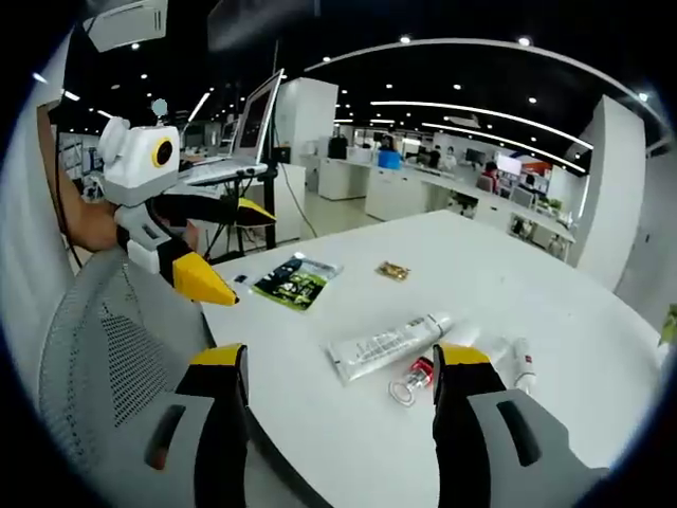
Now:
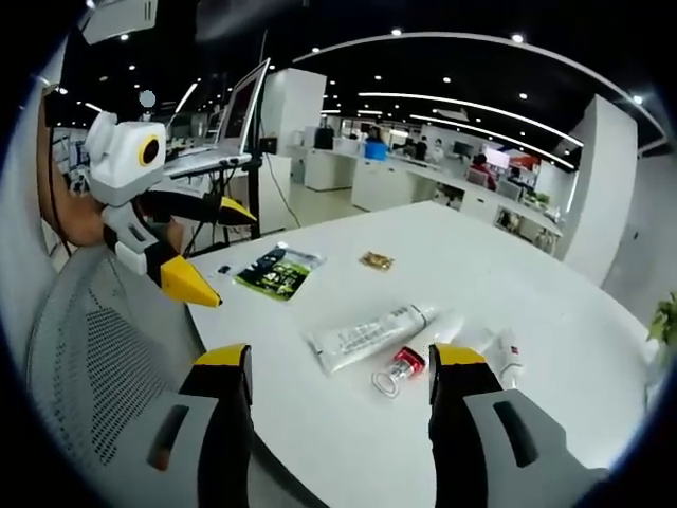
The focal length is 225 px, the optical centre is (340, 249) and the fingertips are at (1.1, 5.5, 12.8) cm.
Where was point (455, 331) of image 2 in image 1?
[471, 341]
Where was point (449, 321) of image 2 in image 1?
[464, 330]
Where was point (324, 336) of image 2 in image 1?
[341, 345]
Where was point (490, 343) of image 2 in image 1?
[504, 352]
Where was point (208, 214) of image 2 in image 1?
[226, 215]
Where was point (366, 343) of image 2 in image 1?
[383, 353]
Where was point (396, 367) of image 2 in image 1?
[412, 377]
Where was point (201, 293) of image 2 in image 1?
[216, 290]
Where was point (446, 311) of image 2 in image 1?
[462, 321]
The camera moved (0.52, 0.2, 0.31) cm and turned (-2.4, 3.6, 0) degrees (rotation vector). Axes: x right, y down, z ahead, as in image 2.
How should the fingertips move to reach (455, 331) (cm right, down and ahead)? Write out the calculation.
Match in image 1: (471, 341)
Lens distortion: too large to triangulate
Estimated depth ≈ 26.4 cm
Right of the camera ≈ 15.8 cm
Down from the camera ≈ 11.3 cm
Offset = (right, down, depth) - fingertips = (15.8, 11.3, 26.4) - (1.1, 5.5, 12.8) = (14.7, 5.8, 13.6) cm
Would closing now pinch that exact spot? no
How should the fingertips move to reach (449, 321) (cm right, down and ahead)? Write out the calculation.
Match in image 1: (464, 330)
Lens distortion: too large to triangulate
Estimated depth ≈ 28.2 cm
Right of the camera ≈ 15.5 cm
Down from the camera ≈ 10.2 cm
Offset = (right, down, depth) - fingertips = (15.5, 10.2, 28.2) - (1.1, 5.5, 12.8) = (14.4, 4.7, 15.4) cm
Would closing now pinch that exact spot? no
